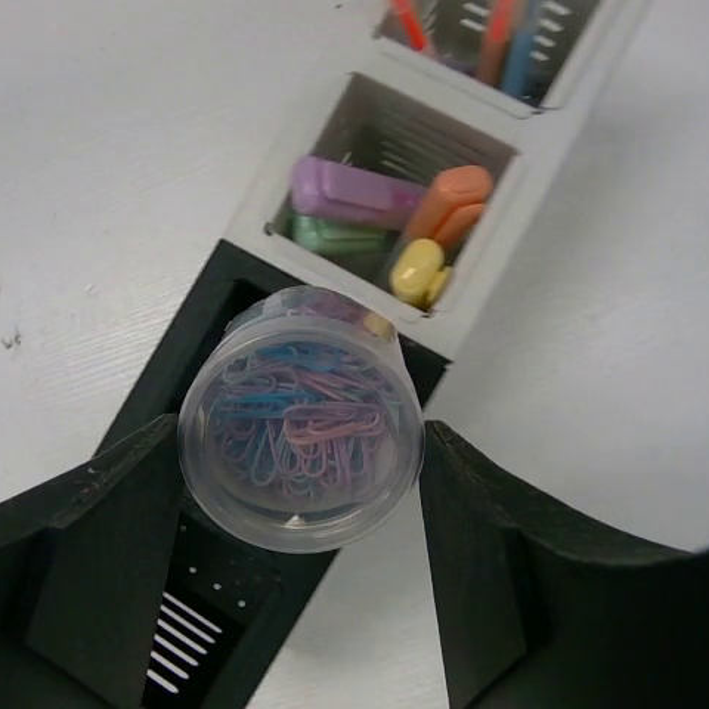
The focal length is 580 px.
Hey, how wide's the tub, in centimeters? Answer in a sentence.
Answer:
It measures about 6.1 cm.
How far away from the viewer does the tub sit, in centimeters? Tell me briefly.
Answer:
14.9 cm from the camera.
